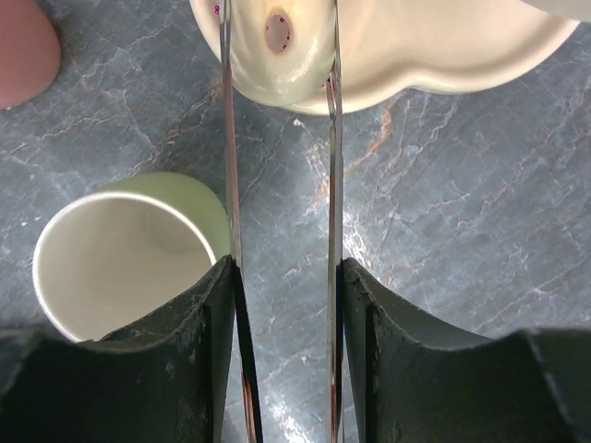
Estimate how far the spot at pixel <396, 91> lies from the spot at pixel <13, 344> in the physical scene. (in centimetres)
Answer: 23.4 centimetres
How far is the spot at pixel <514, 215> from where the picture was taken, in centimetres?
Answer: 27.2 centimetres
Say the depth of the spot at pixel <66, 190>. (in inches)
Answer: 9.7 inches
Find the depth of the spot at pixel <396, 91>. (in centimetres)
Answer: 22.7 centimetres
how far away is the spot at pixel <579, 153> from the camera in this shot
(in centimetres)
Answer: 26.1 centimetres
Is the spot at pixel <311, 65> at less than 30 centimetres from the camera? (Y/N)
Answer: Y
